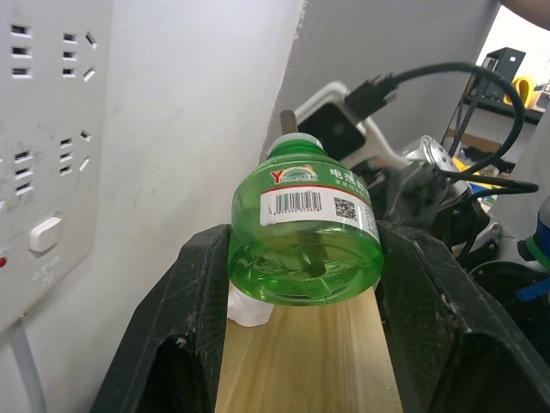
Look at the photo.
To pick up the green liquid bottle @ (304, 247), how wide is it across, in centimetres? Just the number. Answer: 4.0
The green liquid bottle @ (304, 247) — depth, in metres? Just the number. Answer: 0.088
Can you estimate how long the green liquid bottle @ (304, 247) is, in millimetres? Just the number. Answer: 63
